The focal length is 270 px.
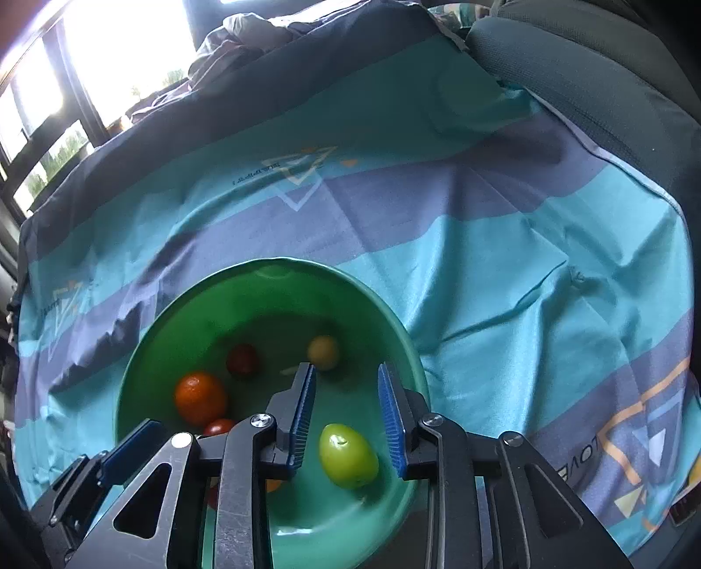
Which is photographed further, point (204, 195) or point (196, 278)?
point (204, 195)

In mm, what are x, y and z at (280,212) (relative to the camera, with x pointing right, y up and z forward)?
(-89, 115, 332)

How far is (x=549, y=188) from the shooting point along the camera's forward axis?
0.290 m

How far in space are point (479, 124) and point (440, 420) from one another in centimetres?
46.7

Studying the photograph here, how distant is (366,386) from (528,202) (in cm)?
33.2

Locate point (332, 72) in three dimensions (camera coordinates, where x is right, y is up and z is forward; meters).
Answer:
(-0.031, 0.423, 0.369)

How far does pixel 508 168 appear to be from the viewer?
330 millimetres

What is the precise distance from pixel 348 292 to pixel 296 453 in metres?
0.101

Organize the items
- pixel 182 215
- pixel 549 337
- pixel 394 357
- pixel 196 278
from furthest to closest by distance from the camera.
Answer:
pixel 182 215 > pixel 196 278 > pixel 549 337 > pixel 394 357

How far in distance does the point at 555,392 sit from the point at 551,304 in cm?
8.4

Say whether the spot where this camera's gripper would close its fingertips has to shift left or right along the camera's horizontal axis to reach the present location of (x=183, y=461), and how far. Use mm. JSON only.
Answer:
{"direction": "left", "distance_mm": 47}

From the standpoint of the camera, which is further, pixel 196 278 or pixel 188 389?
pixel 196 278

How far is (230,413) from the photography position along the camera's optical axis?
0.619ft

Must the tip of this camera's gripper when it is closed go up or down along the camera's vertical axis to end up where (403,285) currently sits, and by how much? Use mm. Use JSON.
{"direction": "up", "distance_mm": 50}

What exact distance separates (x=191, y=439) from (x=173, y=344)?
0.147 metres

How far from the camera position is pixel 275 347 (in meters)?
0.212

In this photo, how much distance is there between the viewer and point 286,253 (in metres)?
0.286

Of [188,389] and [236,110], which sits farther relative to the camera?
[236,110]

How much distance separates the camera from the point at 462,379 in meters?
0.187

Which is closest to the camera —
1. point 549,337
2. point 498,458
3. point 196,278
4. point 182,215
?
point 498,458

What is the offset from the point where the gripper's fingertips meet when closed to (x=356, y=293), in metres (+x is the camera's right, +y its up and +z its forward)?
(0.003, 0.040, 0.021)

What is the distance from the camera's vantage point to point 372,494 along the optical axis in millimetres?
131

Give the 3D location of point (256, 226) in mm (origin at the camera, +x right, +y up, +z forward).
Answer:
(-118, 94, 323)

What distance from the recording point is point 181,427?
17.1 centimetres

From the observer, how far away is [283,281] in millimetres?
185

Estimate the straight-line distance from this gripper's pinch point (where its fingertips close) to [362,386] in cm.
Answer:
5.7

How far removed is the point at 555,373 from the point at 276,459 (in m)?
0.226
